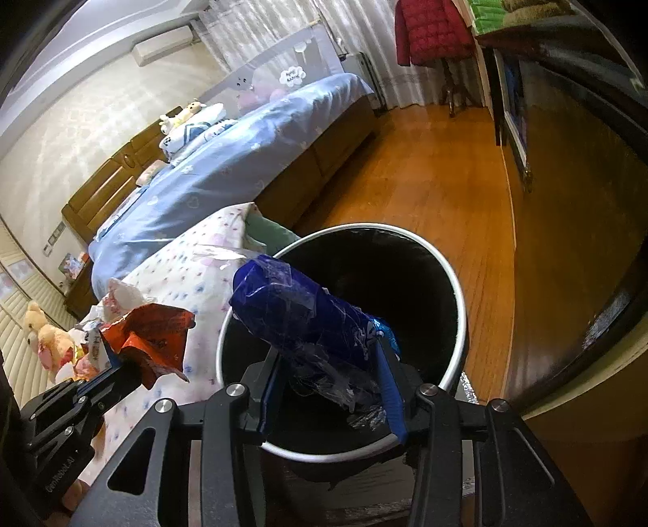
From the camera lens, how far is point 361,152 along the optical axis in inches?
51.22

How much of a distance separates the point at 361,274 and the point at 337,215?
31.56 inches

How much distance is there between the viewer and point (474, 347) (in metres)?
0.506

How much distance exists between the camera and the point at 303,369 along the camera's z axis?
96 mm

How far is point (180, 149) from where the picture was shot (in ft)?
4.246

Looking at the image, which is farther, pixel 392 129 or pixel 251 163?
pixel 392 129

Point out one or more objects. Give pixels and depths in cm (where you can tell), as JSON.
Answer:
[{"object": "orange wrapper", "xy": [154, 341]}, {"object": "crumpled blue wrapper", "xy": [292, 312], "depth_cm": 8.4}]

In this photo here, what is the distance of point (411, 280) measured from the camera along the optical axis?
7.82 inches

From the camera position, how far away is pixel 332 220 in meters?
0.986

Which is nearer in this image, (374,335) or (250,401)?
(250,401)

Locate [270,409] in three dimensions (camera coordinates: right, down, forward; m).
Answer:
(-0.019, 0.043, 0.074)

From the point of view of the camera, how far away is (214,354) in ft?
0.628

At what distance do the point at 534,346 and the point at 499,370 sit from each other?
0.746 feet

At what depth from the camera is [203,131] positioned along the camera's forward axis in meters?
1.290

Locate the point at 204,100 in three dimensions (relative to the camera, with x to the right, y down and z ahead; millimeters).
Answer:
(-1149, -1660, 1662)

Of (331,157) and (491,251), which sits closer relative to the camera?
(491,251)

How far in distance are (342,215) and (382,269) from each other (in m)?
0.803

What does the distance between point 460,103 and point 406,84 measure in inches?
18.77
